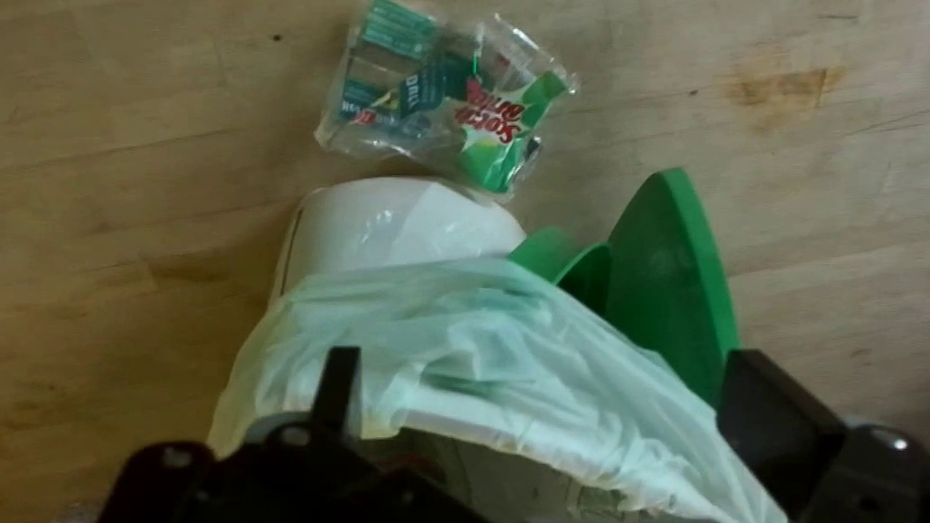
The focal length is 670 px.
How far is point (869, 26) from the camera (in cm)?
36.2
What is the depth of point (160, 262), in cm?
40.1
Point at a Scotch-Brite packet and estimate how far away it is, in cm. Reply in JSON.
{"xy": [449, 84], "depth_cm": 34.2}
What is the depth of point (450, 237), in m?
0.340
